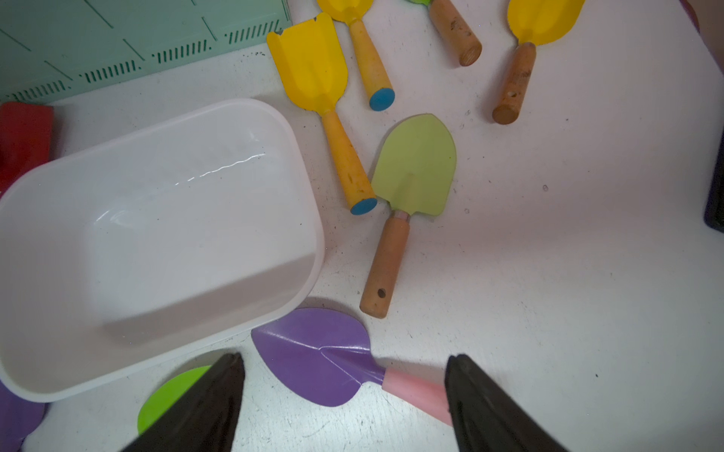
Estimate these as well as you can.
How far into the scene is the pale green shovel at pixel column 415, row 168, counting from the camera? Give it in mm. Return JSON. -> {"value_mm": 251}
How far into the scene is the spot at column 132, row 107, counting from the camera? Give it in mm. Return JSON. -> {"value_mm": 278}
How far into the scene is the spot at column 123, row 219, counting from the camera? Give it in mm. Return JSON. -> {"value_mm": 255}
